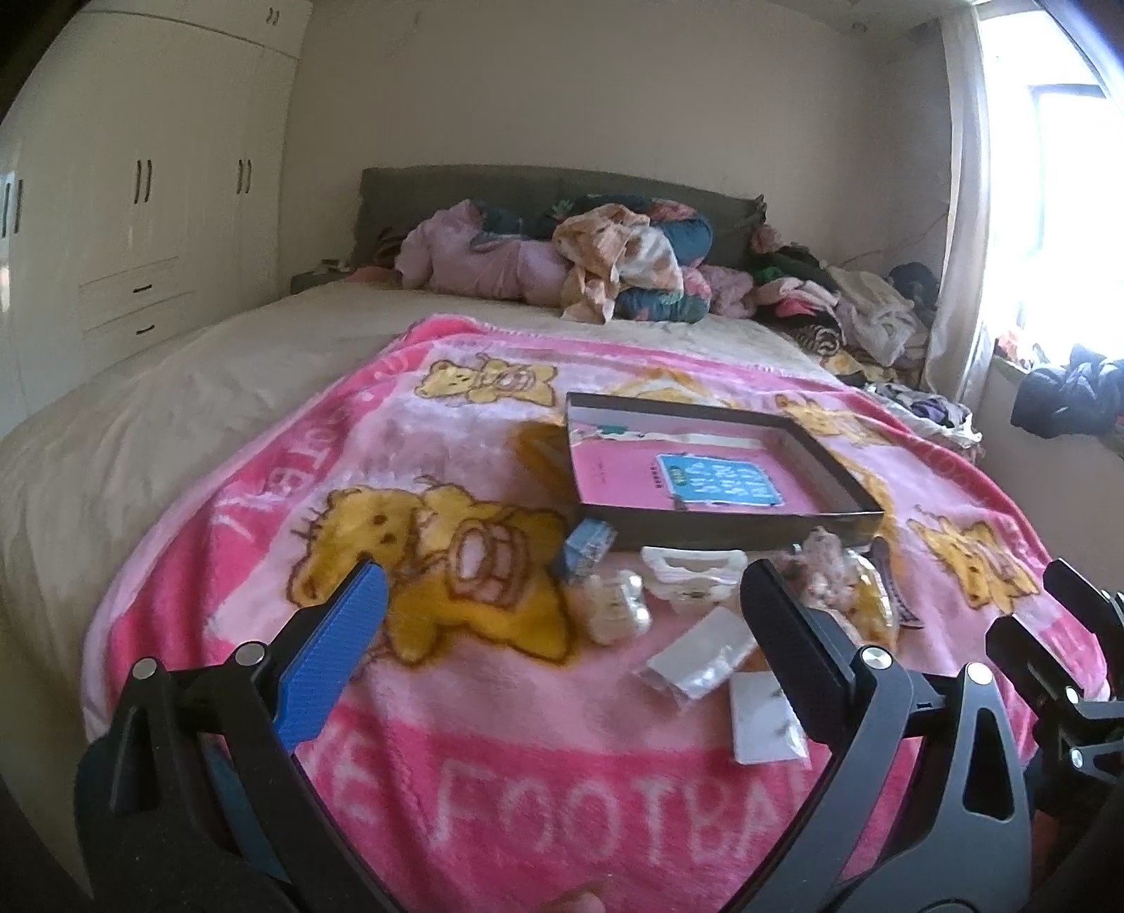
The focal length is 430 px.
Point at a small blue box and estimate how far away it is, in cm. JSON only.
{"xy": [587, 548], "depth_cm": 27.0}
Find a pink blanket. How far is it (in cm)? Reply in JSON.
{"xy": [492, 759], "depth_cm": 17.0}
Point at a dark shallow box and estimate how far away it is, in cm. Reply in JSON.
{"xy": [787, 524], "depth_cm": 31.5}
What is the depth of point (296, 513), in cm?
30.0
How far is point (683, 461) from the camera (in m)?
0.445
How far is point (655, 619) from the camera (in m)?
0.261
